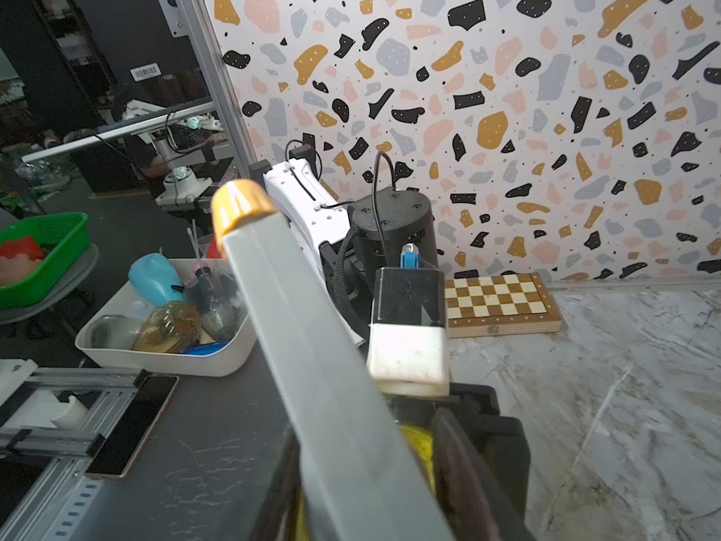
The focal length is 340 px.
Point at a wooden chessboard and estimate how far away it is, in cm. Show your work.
Pixel: (492, 304)
Endpoints: (501, 275), (504, 334)
Apparent size = √((504 - 501)² + (334 - 275)²) = 59 px
True size ≈ 12.1 cm
Depth = focal length · true size / apparent size = 340 · 12.1 / 59 = 69.7 cm
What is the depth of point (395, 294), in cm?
15.7
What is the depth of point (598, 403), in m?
0.518
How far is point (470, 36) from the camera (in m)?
0.561
